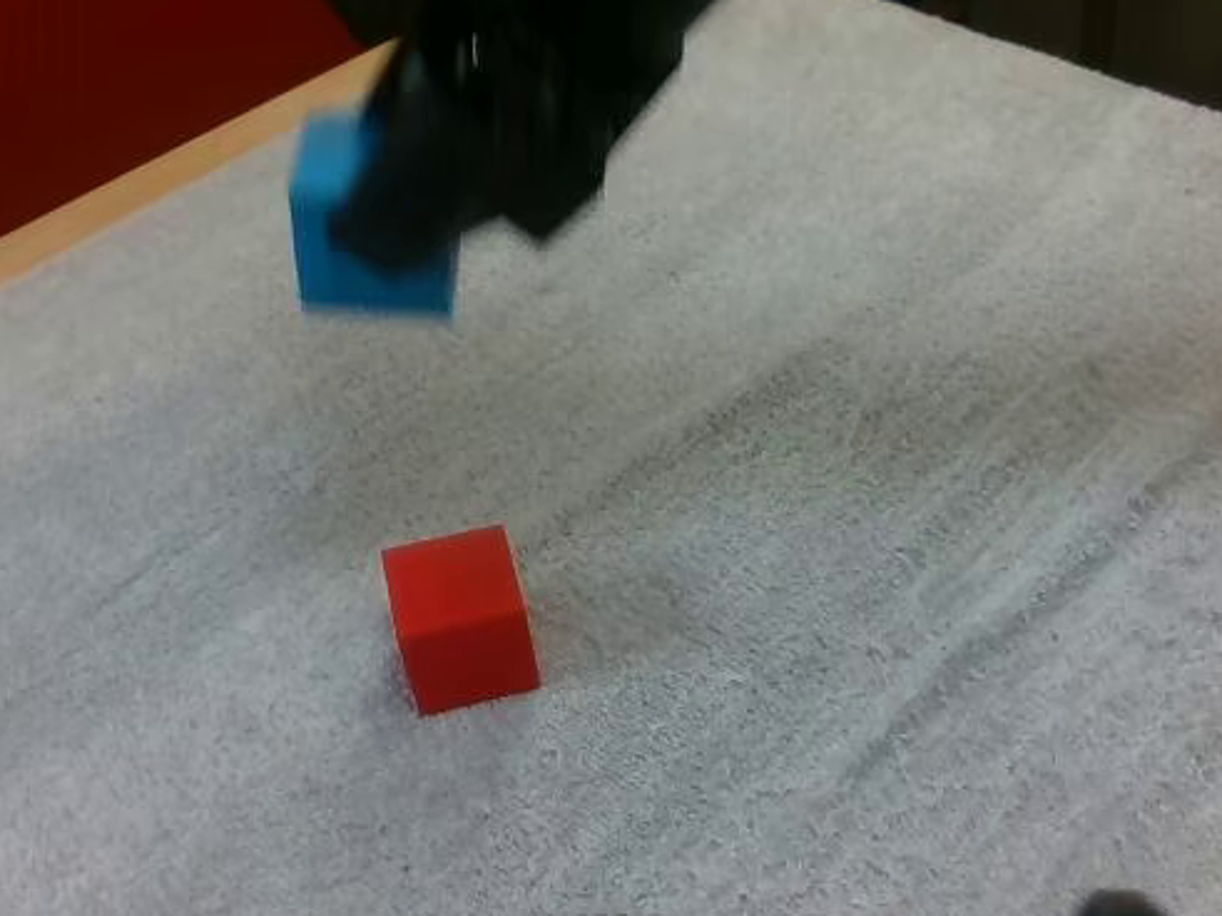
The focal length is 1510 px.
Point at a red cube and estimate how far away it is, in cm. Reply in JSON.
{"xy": [464, 616], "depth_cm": 45.9}
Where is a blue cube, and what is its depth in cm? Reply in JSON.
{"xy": [357, 280], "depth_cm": 39.8}
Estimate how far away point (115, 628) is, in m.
0.513
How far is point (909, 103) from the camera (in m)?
0.734
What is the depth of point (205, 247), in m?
0.673
